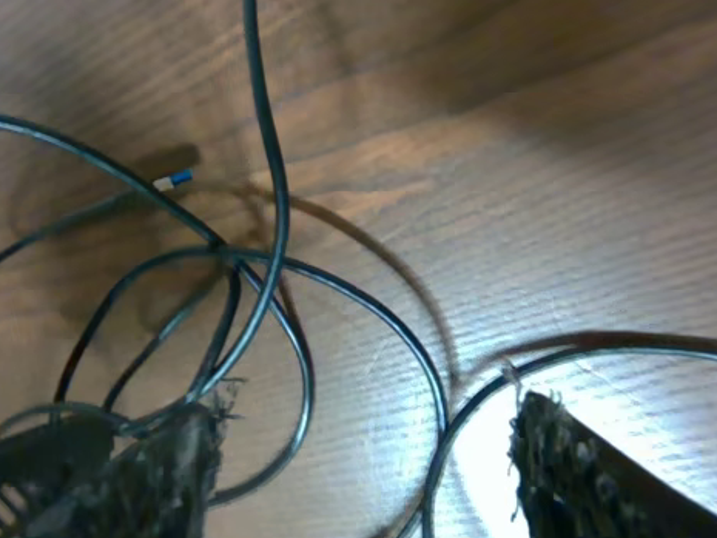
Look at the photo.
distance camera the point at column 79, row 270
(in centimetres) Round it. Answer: Roughly 25 centimetres
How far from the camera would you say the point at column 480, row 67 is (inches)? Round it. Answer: Roughly 7 inches
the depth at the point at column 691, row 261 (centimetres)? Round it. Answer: Roughly 16 centimetres
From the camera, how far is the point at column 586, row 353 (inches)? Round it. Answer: Roughly 7 inches
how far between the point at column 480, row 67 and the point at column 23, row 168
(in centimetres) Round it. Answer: Roughly 23 centimetres
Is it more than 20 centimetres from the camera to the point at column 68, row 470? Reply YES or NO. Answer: NO
